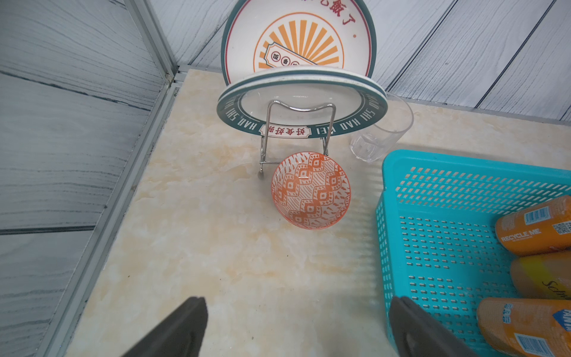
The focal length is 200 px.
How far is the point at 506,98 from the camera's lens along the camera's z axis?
46.8cm

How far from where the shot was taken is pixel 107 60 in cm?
31.7

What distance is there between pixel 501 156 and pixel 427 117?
0.540ft

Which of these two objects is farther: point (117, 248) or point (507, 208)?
point (507, 208)

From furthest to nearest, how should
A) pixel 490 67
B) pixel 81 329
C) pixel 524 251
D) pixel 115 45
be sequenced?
pixel 490 67, pixel 115 45, pixel 524 251, pixel 81 329

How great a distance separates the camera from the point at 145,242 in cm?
28.7

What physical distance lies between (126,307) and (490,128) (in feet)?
2.423

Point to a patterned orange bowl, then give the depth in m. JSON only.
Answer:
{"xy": [310, 189], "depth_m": 0.333}

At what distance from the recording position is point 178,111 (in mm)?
385

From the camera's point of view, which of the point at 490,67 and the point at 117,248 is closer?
the point at 117,248

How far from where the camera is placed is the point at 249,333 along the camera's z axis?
256 millimetres

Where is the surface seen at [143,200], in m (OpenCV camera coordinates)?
(-0.232, 0.018, 0.310)

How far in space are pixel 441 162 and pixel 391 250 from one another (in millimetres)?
145

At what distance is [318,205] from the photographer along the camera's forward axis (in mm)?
324

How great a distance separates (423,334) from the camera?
67mm

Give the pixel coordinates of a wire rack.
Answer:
[265,136]

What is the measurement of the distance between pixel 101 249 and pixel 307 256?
315mm

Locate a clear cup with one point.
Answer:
[380, 136]

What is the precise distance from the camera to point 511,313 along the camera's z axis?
0.245m

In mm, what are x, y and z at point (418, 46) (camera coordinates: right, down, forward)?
(247, -262, 393)
